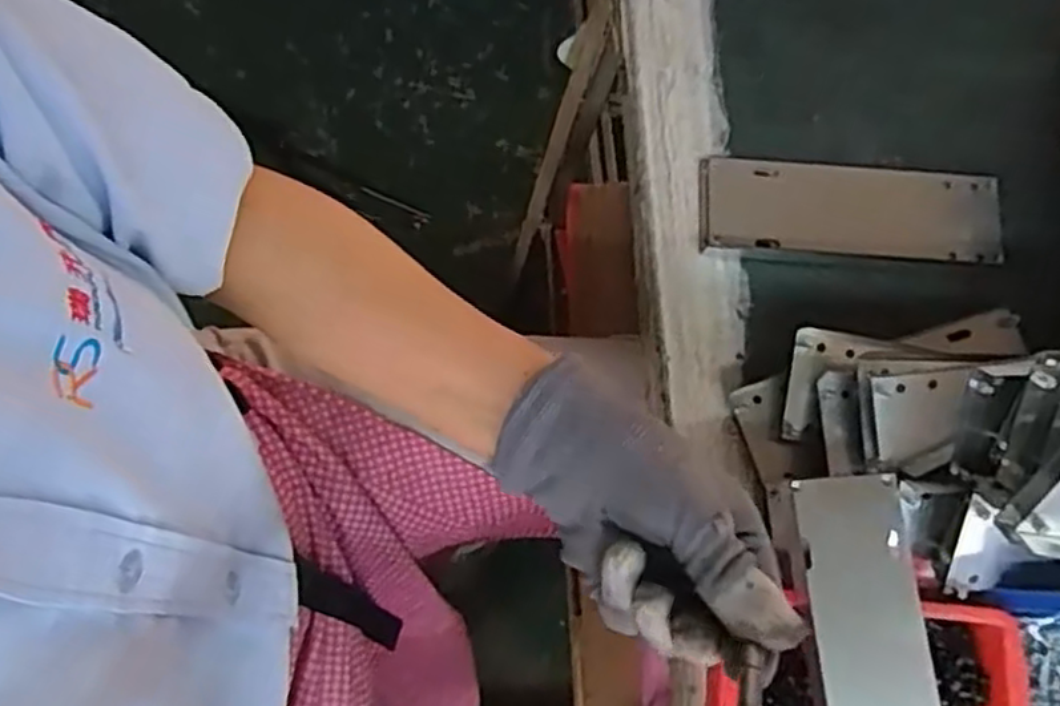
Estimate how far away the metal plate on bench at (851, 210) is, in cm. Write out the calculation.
Edge pixels: (699, 200), (1001, 223)
Actual span ≈ 18.4 cm
Apparent span = √((1001 − 699)² + (223 − 200)²) = 303 px
Focal length ≈ 860 px
Distance = focal length × actual span / apparent span = 860 × 18.4 / 303 = 52.2 cm
